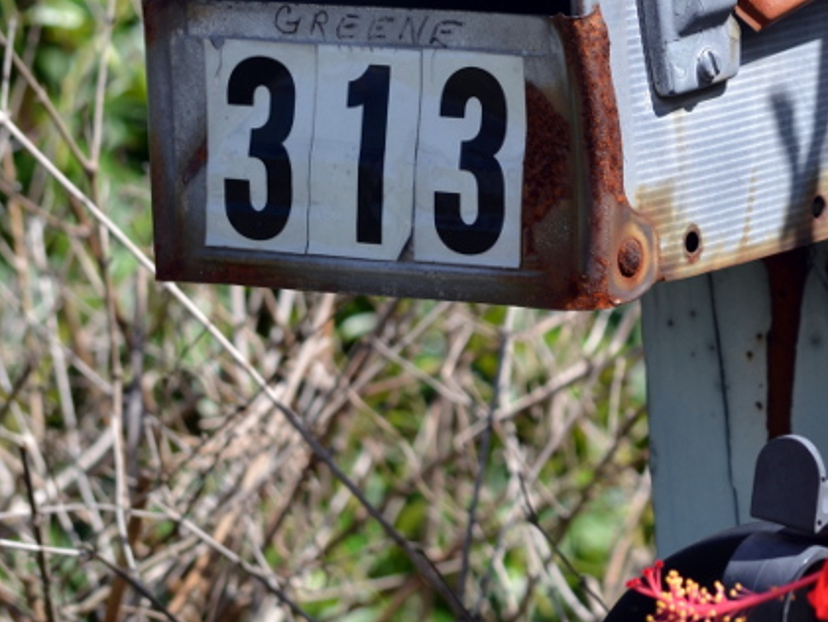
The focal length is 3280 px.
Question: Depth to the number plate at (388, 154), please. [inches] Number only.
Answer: 39.0

